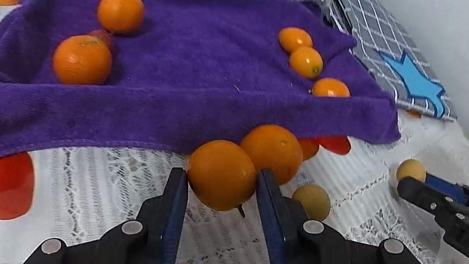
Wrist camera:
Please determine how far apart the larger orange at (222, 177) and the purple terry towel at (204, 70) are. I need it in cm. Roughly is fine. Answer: 14 centimetres
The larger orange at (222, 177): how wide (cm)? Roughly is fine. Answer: 3 centimetres
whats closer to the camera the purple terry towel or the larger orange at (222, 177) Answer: the larger orange
